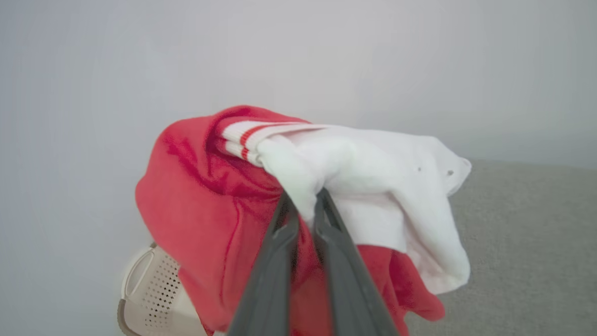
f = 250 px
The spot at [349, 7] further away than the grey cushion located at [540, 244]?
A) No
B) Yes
B) Yes
